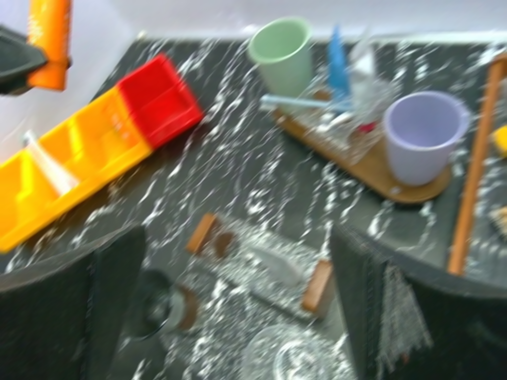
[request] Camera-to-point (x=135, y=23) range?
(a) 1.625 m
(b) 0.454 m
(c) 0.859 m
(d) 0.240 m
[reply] c
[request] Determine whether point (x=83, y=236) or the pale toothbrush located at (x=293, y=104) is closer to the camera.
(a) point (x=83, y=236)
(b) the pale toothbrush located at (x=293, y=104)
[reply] b
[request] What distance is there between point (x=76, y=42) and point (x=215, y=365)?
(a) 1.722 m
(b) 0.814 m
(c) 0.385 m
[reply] b
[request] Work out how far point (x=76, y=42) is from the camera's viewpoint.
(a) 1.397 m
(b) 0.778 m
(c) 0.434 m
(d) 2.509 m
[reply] b
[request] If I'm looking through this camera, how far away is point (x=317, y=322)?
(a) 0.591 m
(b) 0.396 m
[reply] b
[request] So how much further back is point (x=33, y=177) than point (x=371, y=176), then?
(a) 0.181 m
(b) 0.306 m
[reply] a
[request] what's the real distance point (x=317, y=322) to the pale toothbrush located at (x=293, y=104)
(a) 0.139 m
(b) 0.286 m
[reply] b
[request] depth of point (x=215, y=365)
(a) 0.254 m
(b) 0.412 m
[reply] b
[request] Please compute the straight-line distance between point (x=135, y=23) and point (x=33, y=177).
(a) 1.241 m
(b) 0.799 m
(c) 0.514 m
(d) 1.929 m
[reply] c
